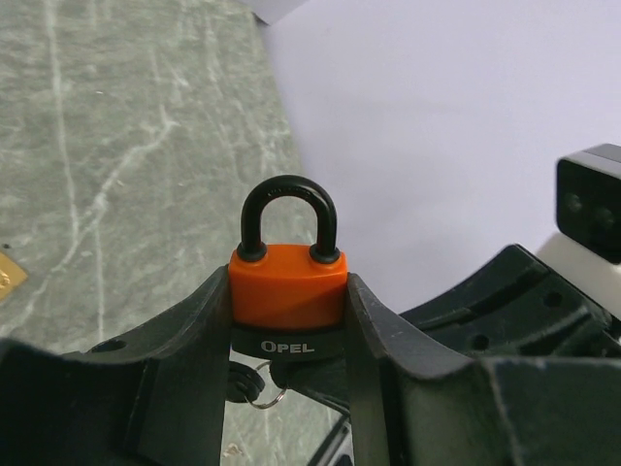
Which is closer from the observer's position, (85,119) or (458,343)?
(458,343)

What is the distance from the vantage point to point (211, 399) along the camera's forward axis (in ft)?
0.34

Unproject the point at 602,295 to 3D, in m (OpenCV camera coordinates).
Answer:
(0.119, 0.024, 0.153)

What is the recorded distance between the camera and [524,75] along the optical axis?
0.51 m

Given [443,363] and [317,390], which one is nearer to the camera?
[443,363]

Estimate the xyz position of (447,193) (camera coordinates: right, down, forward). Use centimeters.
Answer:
(22.1, -6.7, 60.4)

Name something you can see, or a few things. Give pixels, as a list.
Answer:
- thin wire ring (262, 398)

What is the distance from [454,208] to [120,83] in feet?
1.63

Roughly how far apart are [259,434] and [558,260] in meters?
0.44

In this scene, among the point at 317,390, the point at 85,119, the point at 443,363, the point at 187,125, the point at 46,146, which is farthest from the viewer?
the point at 187,125

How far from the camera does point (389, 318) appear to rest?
9.6cm

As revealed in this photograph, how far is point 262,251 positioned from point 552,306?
0.11 m

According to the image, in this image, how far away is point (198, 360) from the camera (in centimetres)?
9.2

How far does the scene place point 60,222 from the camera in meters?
0.35

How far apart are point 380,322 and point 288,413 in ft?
1.66

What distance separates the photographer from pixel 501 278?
16.4 cm

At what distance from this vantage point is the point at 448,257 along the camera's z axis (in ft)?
2.07

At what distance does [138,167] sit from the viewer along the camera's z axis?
16.60 inches
